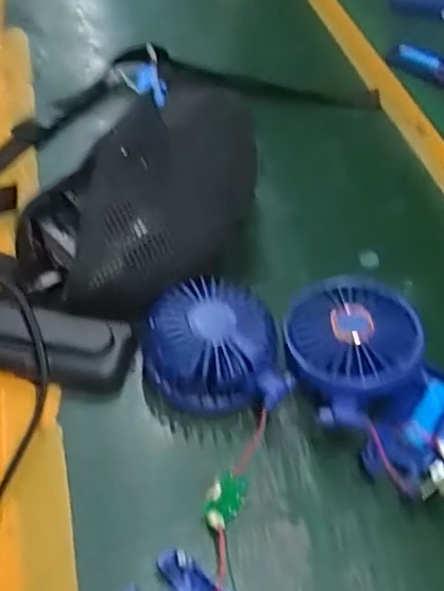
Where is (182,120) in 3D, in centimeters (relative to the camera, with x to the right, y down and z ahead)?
(-3.3, -14.7, 53.7)

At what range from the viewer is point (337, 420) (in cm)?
39.6

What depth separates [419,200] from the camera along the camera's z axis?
57.7 cm

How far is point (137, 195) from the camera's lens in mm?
473

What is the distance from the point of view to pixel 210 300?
1.391ft

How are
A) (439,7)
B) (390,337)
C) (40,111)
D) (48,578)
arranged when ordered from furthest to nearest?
(439,7) > (40,111) > (390,337) > (48,578)

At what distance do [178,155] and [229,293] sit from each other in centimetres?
13.3

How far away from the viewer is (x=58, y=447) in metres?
0.41

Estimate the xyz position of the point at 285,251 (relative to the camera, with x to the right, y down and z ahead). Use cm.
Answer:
(5.7, -3.9, 58.3)

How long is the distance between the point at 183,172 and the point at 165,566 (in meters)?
0.28

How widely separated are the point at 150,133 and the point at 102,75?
7.51 inches

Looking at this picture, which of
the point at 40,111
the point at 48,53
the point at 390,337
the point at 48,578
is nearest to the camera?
the point at 48,578

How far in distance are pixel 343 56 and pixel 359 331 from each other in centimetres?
43.4

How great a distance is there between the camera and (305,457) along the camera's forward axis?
0.41 meters

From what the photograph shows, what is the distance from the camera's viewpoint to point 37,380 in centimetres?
41.7

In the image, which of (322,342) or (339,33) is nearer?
(322,342)

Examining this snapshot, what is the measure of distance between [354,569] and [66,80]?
530 millimetres

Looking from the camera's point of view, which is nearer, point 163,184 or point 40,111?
point 163,184

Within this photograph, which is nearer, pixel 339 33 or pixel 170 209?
pixel 170 209

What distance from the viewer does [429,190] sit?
1.906ft

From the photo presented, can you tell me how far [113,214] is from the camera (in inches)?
18.13

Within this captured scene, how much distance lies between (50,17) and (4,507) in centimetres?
62.2

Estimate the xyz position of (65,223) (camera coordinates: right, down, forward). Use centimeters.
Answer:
(-11.1, -5.1, 45.6)
